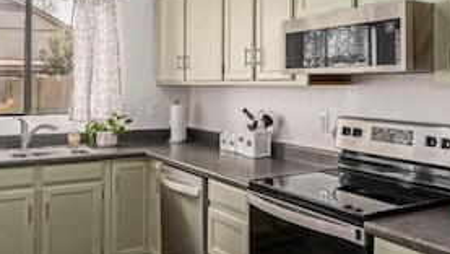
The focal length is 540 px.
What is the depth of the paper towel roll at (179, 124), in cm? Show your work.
Edges: (176, 99), (178, 143)
Physical span ≈ 36.0 cm
Span in the image = sqrt((178 - 176)^2 + (143 - 99)^2) = 44 px
Distance = focal length * physical span / span in the image = 540 * 36.0 / 44 = 441.8 cm
